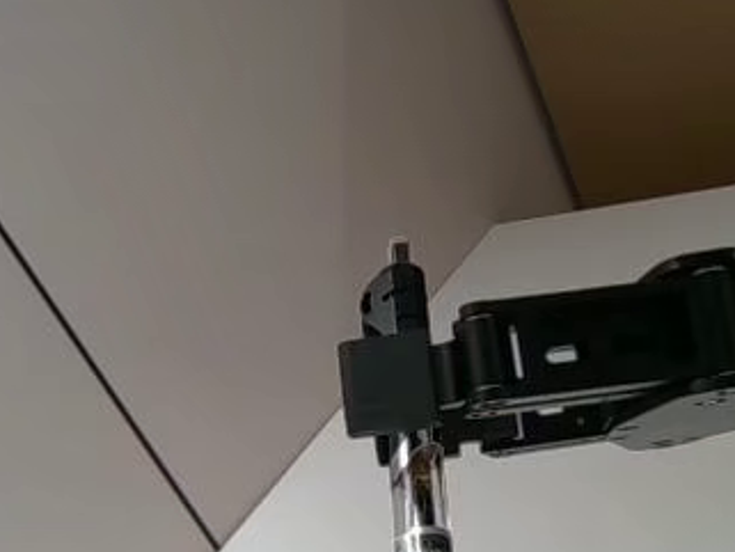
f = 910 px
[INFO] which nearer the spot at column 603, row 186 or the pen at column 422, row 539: pen at column 422, row 539
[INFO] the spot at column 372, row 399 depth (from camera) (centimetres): 17
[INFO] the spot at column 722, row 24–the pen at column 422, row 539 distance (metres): 0.69
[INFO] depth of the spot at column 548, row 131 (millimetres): 903
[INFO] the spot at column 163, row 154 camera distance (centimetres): 58
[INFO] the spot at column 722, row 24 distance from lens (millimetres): 739
